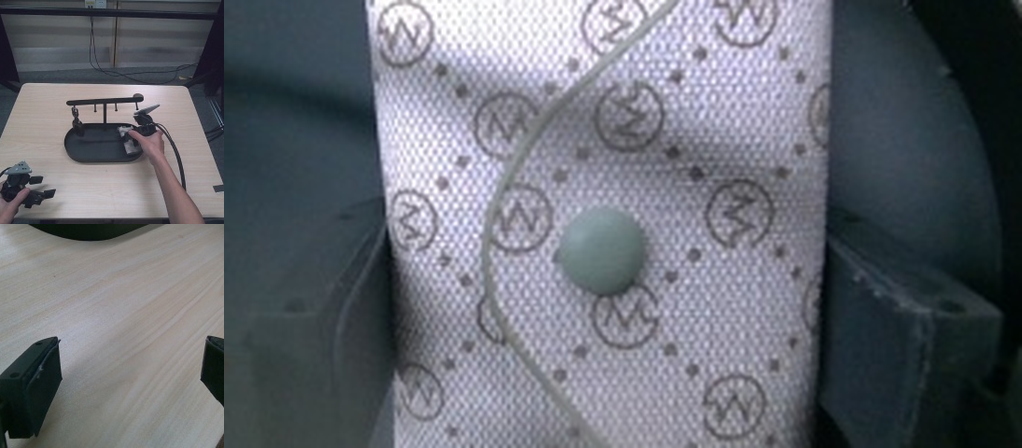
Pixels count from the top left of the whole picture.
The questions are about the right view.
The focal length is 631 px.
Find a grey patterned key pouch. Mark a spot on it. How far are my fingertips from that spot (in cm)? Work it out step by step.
Where the fingertips would meet: pixel (584, 238), depth ≈ 11.2 cm
Grey patterned key pouch: pixel (604, 246), depth ≈ 7.4 cm
Forward = object depth - fingertip depth = 7.4 - 11.2 = -3.8 cm
Right of the fingertips ≈ -0.1 cm
Down from the fingertips ≈ -0.1 cm
Straight-line distance = √(forward² + right² + down²) = √((-3.8)² + (-0.1)² + (-0.1)²) = 3.8 cm
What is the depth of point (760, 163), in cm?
7.3
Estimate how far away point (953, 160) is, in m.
0.10
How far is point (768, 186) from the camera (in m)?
0.07
